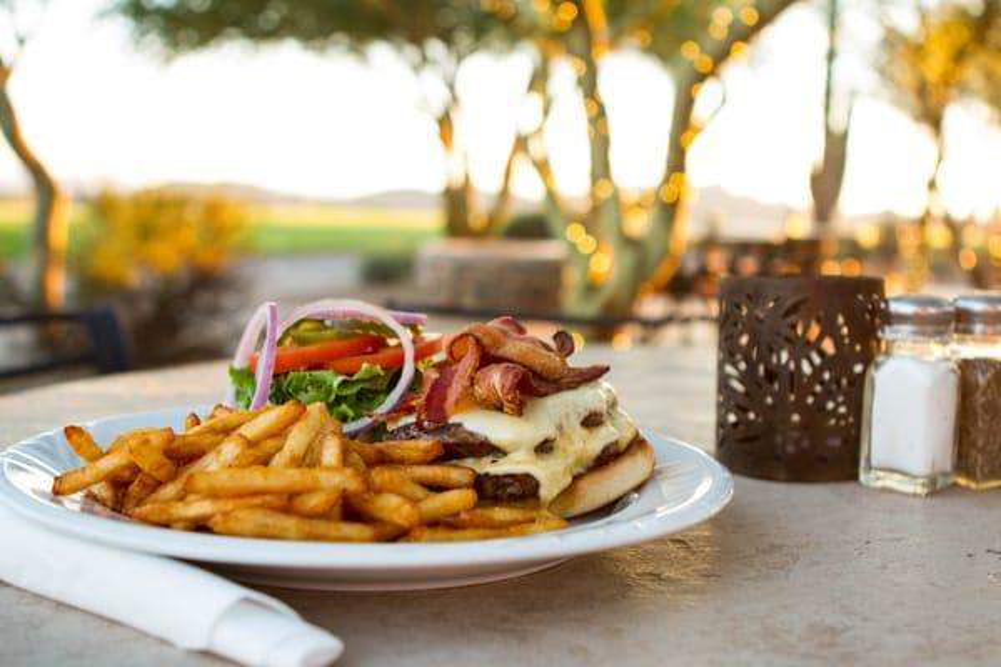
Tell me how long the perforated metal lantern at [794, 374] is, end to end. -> 9.9 cm.
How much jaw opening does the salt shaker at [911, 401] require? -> 4.3 cm.
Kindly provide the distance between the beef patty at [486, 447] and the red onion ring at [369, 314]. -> 13.0 cm.
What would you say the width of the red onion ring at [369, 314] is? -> 5.8 cm.
